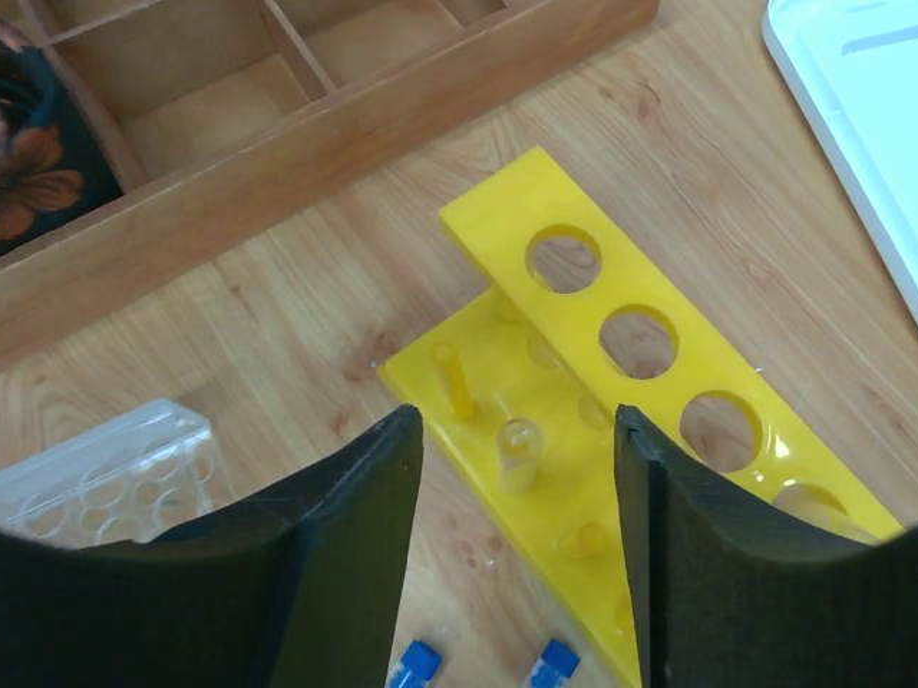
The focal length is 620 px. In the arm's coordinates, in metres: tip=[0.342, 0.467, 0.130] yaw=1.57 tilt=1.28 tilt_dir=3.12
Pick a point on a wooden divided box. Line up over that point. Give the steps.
Wooden divided box: at (254, 99)
Where the gripper would land: (511, 485)
Gap right in the image ≈ -0.128 m
Gap up in the image ≈ 0.181 m
Image right, in the arm's axes = (cos(yaw), sin(yaw)) = (cos(1.57), sin(1.57)) = (0.001, 1.000)
Image up, in the arm's axes = (-sin(yaw), cos(yaw)) = (-1.000, 0.001)
Move = gap right · image right + gap up · image up = -0.128 · (0.001, 1.000) + 0.181 · (-1.000, 0.001) = (-0.181, -0.128) m
New position = tip + move = (0.342, 0.467) + (-0.181, -0.128) = (0.161, 0.339) m
Length of the move = √((-0.181)² + (-0.128)²) = 0.222 m
Lined up to begin with (within 0.02 m)? 0.222 ≥ 0.02, so no
